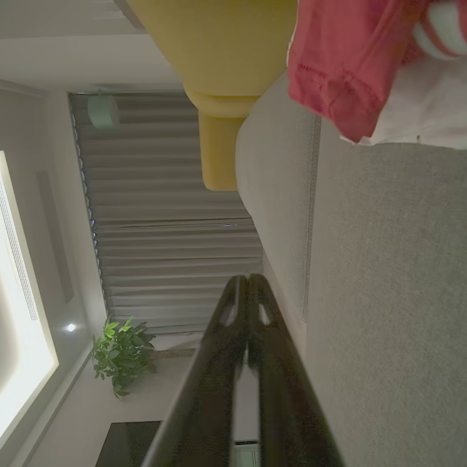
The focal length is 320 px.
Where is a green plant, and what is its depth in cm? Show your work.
Location: (124, 347)
Opposite edges: (122, 326), (125, 395)
Size in the image = √((125 − 122)² + (395 − 326)²) = 69 px
Physical size ≈ 72.7 cm
Depth = focal length × physical size / size in the image = 320 × 72.7 / 69 = 337.2 cm
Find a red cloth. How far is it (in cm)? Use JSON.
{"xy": [351, 47], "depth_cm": 12.9}
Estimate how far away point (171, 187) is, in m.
3.652
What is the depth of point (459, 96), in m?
0.133
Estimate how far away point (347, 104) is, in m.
0.129
